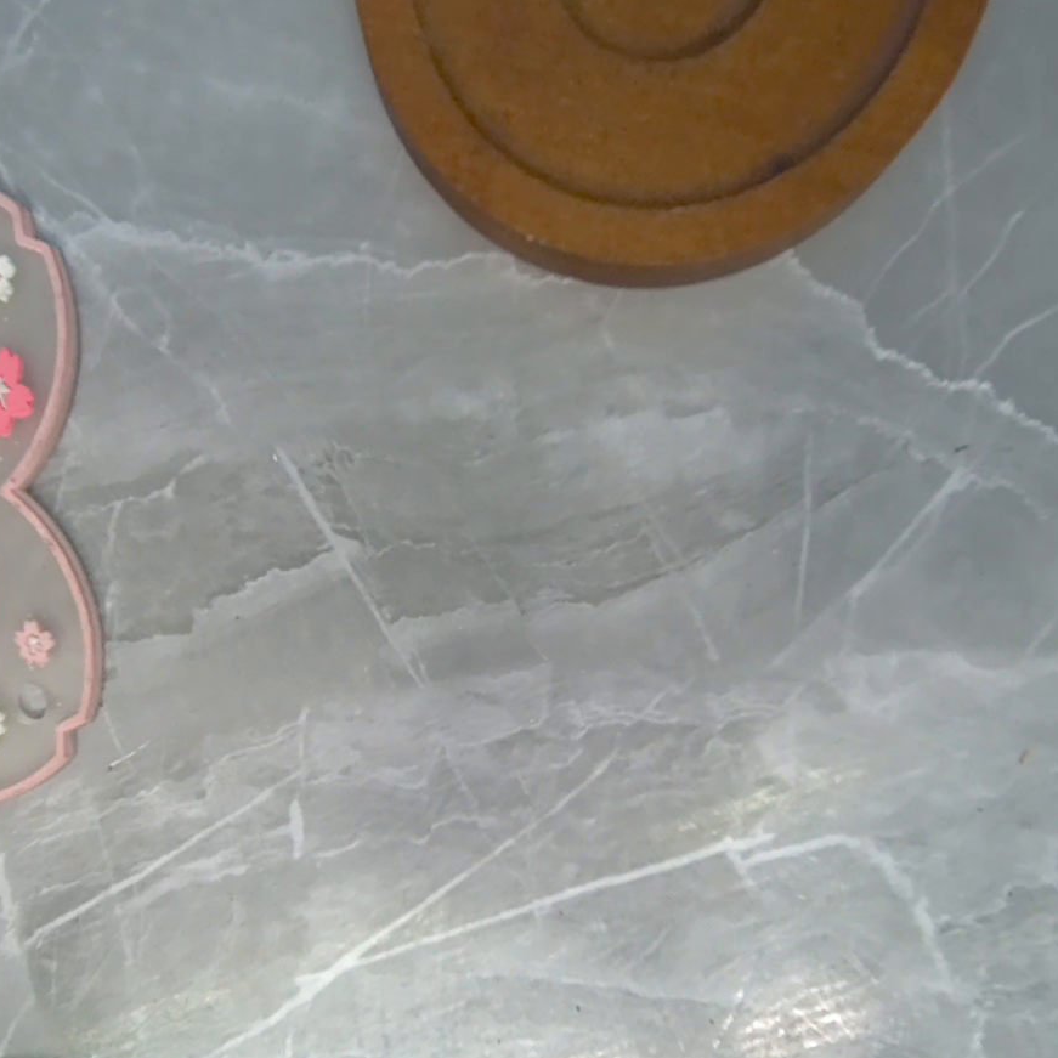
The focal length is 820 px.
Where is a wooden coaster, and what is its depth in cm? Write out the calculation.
Pixel: (654, 103)
Edges: (390, 112), (929, 112)
Apparent size = 929 - 390 = 539 px
Physical size ≈ 9.1 cm
Depth = focal length × physical size / apparent size = 820 × 9.1 / 539 = 13.8 cm
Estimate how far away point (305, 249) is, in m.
0.159
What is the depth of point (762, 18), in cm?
14.0
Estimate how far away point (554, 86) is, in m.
0.144
